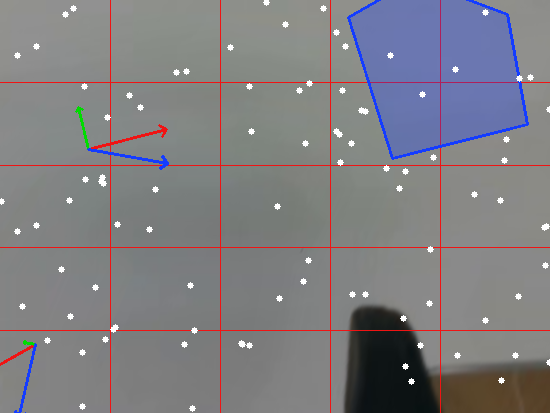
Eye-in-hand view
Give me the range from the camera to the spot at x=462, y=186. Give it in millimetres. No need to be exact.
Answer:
512
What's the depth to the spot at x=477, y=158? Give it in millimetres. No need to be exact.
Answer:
521
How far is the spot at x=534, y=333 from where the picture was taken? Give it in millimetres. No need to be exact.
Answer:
477
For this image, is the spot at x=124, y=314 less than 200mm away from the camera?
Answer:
No.
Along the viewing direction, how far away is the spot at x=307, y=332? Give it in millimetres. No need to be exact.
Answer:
470
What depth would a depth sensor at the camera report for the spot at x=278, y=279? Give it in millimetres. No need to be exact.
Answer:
482
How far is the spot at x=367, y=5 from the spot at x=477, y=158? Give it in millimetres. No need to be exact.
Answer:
130
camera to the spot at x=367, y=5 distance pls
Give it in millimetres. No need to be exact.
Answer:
564
